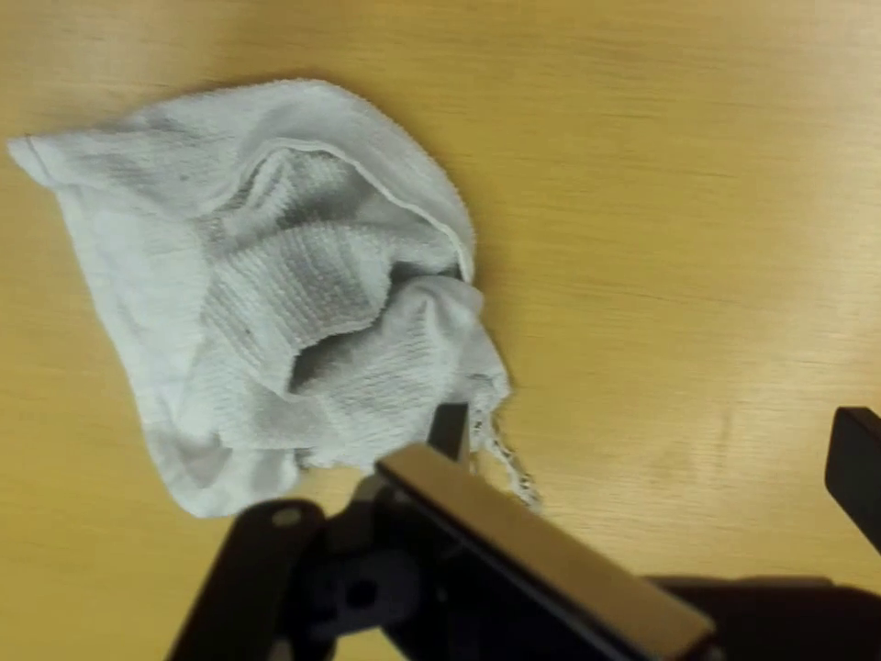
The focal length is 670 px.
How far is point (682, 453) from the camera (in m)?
0.444
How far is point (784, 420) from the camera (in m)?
0.428
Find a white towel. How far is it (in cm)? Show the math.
Location: (266, 217)
Edges: (218, 92), (305, 465)
Size in pixels = √((305 - 218)² + (465 - 92)²) = 383 px
Actual size ≈ 24.2 cm
Depth = focal length · actual size / size in pixels = 670 · 24.2 / 383 = 42.3 cm
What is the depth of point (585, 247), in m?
0.403
